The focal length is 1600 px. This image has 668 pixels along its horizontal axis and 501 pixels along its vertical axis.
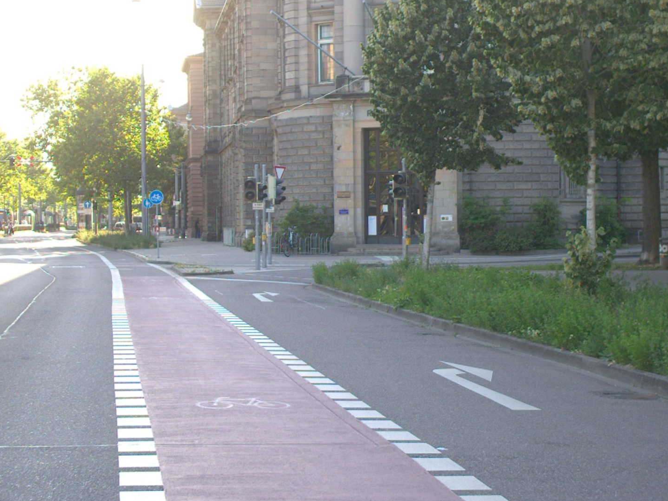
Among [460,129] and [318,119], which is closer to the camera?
[460,129]

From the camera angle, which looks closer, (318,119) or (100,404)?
(100,404)

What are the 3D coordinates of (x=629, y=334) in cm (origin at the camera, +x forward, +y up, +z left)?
(1788, -93, -329)

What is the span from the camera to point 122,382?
15.1 m

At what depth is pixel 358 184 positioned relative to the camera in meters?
69.5

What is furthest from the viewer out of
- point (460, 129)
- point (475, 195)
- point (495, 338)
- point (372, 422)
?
point (475, 195)

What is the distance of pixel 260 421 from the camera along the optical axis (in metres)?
12.3

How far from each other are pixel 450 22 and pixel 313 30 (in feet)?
116

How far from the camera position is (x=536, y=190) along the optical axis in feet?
226

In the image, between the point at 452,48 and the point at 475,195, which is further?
the point at 475,195

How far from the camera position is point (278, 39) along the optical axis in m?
79.1

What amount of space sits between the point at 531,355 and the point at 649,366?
356 cm

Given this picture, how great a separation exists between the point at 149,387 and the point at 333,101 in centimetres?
5749

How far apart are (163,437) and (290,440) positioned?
3.05ft

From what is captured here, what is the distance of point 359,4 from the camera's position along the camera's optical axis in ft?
232

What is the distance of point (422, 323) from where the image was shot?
25.6m

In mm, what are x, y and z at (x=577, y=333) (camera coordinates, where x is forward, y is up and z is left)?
(18740, -964, -2846)

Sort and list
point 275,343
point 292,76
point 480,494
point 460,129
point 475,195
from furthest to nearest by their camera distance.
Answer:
point 292,76
point 475,195
point 460,129
point 275,343
point 480,494

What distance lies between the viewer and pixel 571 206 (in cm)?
6839

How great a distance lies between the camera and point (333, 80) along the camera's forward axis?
237 ft

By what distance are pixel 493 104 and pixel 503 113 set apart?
0.44 m

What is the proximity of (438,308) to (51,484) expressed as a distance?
17890 millimetres

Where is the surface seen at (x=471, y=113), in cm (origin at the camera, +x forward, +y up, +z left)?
(3736, 316, -322)
